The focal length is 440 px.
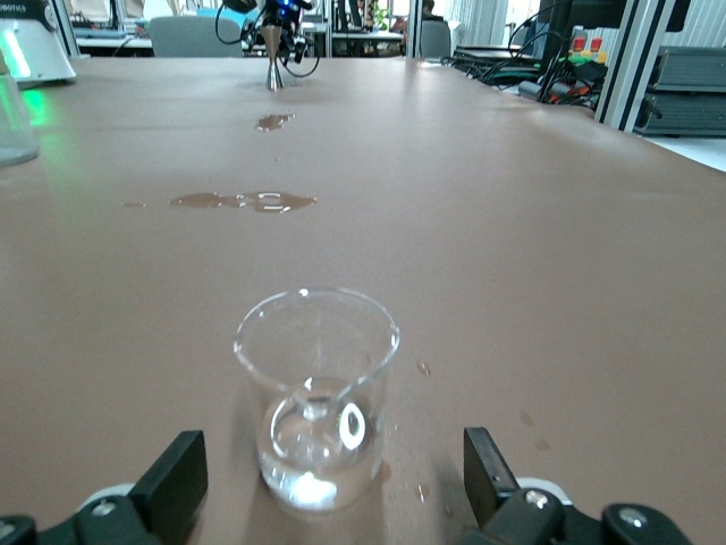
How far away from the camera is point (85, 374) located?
20.1cm

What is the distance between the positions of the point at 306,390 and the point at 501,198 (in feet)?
0.95

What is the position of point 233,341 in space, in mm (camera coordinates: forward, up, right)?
(224, -34, -68)

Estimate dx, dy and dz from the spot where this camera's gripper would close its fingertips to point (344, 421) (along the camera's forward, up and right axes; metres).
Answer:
(0.013, 0.000, 0.002)

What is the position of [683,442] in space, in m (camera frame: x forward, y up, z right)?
(0.177, -0.068, 0.130)

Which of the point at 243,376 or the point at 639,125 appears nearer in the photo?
the point at 243,376

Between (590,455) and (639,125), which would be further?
(639,125)

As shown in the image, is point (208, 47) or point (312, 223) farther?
point (208, 47)

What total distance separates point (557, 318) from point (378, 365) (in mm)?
111

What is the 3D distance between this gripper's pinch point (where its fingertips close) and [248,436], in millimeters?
38

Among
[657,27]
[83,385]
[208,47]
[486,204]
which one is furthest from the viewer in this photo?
[208,47]

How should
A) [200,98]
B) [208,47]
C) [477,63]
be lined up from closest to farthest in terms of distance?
[200,98]
[477,63]
[208,47]

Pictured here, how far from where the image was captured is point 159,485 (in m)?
0.12

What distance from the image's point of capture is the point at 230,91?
0.89 m

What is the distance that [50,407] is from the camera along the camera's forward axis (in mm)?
184

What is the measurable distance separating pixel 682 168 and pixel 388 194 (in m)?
0.35

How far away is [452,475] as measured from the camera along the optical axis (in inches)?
6.37

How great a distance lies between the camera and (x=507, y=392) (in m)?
0.20

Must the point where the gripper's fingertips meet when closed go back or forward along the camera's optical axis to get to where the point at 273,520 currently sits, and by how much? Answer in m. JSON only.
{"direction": "back", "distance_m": 0.018}

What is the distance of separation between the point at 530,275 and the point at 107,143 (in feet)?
1.69

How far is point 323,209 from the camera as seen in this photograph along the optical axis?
37.5 centimetres

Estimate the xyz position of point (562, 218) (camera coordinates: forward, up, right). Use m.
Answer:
(0.370, 0.047, 0.166)

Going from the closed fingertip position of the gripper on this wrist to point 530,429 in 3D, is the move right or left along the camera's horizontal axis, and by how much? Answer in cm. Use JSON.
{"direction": "right", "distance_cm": 7.9}

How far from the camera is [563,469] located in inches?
6.49

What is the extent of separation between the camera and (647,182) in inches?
17.90

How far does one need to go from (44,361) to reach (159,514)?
0.14 metres

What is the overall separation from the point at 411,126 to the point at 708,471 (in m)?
0.57
